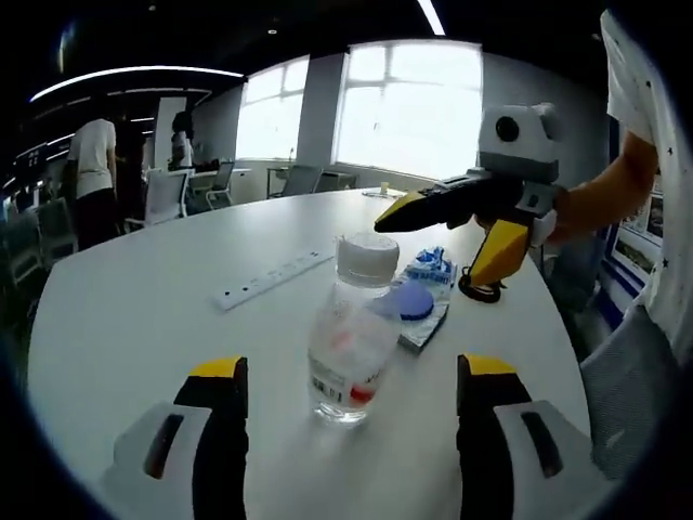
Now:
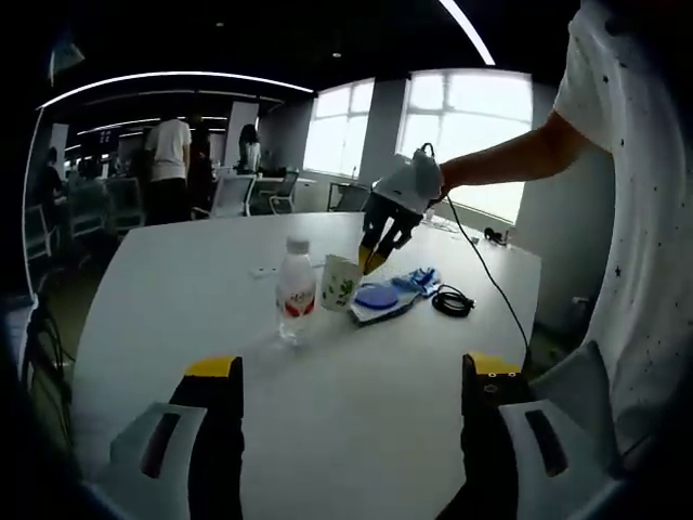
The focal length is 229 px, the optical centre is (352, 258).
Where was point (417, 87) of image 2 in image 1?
[356, 60]
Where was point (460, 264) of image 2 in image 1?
[450, 238]
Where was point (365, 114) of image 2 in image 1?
[300, 92]
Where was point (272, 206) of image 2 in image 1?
[209, 202]
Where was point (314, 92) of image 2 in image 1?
[244, 77]
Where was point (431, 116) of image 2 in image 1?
[372, 88]
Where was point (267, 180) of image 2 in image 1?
[201, 175]
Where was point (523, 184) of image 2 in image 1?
[476, 148]
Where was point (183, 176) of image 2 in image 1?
[110, 185]
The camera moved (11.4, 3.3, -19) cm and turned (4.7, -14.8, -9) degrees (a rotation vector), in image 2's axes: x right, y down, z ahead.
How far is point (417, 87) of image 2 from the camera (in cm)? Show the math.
In image 1: (356, 60)
Lens distortion: too large to triangulate
Estimated depth: about 245.3 cm
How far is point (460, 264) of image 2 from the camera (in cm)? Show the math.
In image 1: (450, 238)
Lens distortion: too large to triangulate
Estimated depth: about 87.5 cm
